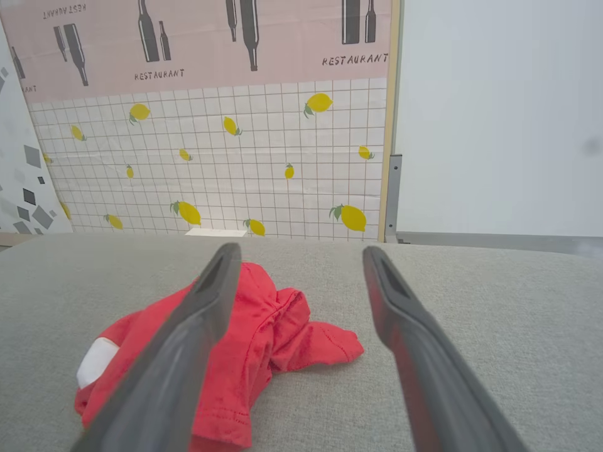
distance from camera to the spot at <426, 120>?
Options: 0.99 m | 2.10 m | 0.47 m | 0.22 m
0.99 m
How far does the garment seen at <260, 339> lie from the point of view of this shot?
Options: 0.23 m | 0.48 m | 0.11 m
0.23 m
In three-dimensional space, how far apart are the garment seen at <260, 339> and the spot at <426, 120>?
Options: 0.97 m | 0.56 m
0.97 m
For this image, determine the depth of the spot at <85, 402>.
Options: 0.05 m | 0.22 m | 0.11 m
0.22 m
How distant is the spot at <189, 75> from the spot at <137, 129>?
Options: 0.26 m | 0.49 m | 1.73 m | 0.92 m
0.26 m
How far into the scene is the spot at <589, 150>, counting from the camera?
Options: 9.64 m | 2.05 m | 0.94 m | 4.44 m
0.94 m
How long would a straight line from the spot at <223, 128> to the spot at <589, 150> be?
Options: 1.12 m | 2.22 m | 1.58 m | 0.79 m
1.12 m
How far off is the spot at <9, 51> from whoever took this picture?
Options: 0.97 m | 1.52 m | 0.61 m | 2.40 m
0.97 m
